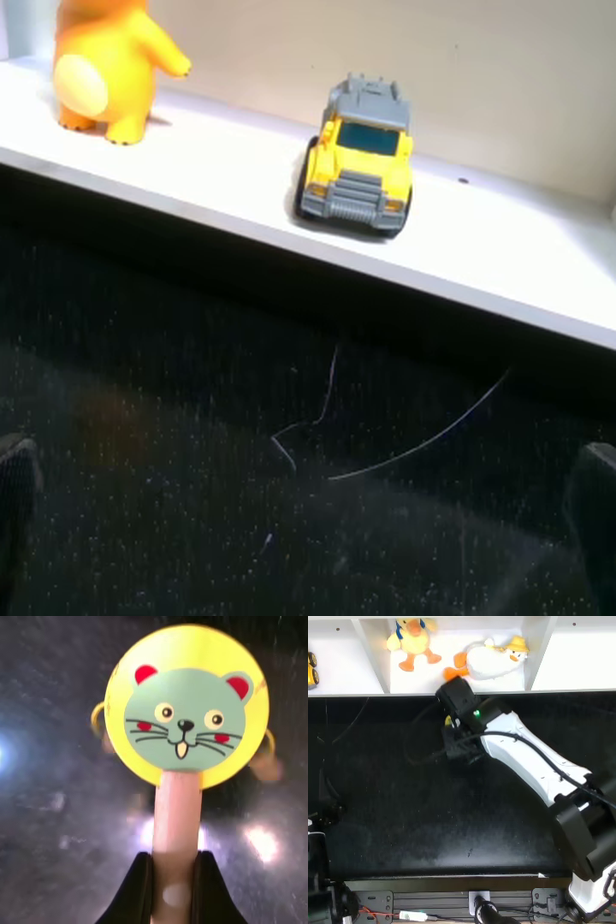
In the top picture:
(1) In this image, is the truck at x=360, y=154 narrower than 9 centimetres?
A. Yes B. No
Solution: A
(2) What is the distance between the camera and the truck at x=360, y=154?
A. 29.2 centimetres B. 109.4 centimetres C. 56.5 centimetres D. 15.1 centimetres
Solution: A
